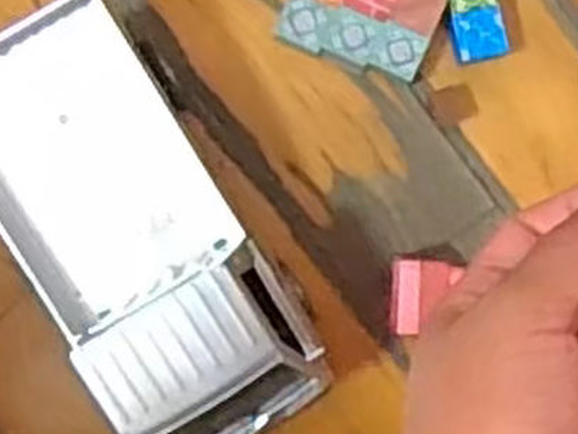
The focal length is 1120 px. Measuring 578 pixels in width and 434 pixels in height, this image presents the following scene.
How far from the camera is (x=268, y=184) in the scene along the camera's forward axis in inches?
19.00

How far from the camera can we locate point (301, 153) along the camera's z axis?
19.05 inches

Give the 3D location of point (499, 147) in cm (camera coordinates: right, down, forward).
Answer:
(9.2, -3.0, 48.2)

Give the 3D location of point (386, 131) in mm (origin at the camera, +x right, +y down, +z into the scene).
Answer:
(42, -37, 483)

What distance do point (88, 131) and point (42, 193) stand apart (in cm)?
3.0

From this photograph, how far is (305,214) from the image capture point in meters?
0.483

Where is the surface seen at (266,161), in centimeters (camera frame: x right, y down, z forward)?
(-0.9, -2.4, 48.3)

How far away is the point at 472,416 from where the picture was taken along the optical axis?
0.272 m

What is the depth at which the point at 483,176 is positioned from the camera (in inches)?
18.94

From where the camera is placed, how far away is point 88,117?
44.1 cm

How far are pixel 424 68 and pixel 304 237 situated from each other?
9.0cm

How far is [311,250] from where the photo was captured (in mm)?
483

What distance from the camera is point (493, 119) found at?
0.482 m

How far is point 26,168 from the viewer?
0.444 m

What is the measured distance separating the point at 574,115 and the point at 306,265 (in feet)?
0.442
